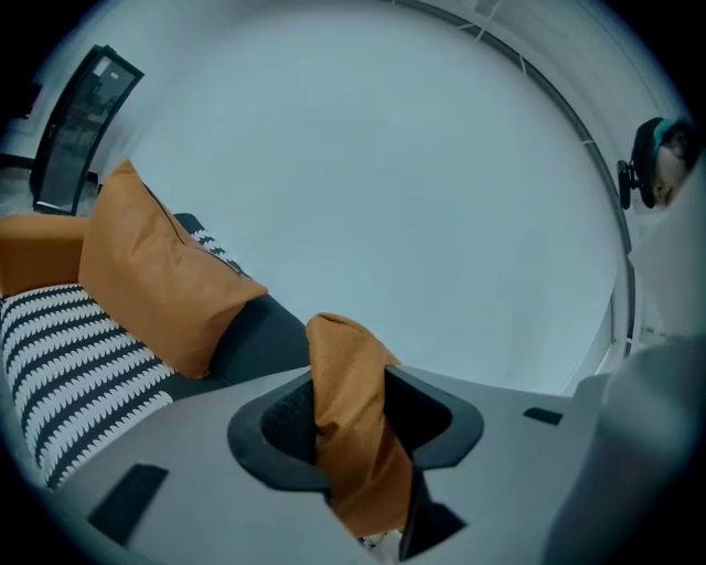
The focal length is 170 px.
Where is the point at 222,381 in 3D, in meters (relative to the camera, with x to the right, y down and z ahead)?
(-0.405, 0.300, 0.397)

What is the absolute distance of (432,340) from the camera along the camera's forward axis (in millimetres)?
497

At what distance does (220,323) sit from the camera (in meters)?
0.313

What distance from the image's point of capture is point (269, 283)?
487 millimetres

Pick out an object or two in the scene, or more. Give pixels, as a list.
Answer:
- long orange pillow (348, 376)

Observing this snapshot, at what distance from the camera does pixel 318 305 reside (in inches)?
19.34

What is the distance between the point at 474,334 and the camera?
1.619 feet

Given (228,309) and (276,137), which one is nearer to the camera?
(228,309)

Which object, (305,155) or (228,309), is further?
(305,155)

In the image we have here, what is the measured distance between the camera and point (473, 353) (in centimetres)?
50.2

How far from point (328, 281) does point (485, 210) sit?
1.863ft

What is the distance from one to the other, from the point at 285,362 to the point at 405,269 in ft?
1.420

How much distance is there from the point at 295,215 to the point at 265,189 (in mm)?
144

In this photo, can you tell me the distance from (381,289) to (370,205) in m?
0.247

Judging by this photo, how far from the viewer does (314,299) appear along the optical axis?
490 mm

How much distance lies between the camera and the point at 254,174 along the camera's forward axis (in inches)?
17.63

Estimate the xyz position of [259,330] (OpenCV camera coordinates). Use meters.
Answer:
(-0.256, 0.126, 0.416)
